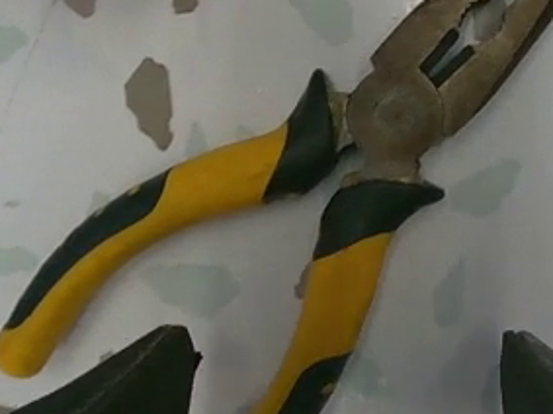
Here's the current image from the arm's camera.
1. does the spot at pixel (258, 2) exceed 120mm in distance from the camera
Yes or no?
yes
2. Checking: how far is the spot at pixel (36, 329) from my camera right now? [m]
That's 0.17m.
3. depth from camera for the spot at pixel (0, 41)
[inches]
About 7in.
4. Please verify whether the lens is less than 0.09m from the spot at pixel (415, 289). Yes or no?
no
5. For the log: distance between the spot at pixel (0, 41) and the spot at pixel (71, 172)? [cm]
Somewhere around 3cm.
